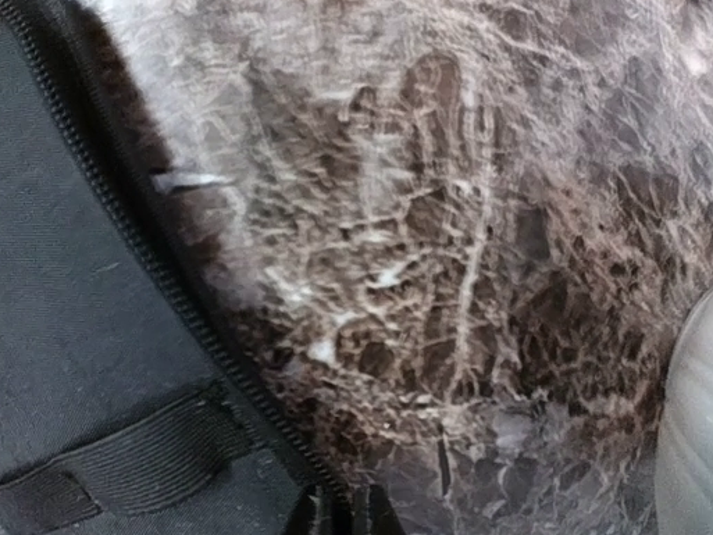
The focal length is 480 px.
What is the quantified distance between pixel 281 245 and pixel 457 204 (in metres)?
0.04

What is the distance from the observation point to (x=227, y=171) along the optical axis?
9.2 centimetres

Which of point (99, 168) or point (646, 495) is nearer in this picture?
point (99, 168)

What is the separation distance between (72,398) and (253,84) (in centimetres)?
8.1

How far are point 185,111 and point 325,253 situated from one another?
0.04 m

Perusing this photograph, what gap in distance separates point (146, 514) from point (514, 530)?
0.326ft

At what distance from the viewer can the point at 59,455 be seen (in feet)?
0.32

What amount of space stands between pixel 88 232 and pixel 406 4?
82 millimetres

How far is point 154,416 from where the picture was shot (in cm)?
9.5

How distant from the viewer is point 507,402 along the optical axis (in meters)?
0.11

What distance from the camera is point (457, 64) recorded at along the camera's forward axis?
0.305 ft

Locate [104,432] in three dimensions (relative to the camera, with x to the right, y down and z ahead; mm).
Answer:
(-58, 38, 95)

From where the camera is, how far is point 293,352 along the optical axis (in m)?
0.10

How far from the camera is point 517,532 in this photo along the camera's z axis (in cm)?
11.7

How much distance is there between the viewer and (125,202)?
0.283ft

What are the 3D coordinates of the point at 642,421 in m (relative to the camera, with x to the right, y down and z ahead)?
(0.082, 0.044, 0.114)

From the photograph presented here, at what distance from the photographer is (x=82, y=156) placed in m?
0.08

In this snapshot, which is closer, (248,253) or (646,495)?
(248,253)

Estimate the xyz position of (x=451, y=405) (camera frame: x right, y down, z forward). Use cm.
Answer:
(2.2, 3.2, 10.6)

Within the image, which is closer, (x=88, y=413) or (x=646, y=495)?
(x=88, y=413)

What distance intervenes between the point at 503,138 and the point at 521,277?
1.22 inches
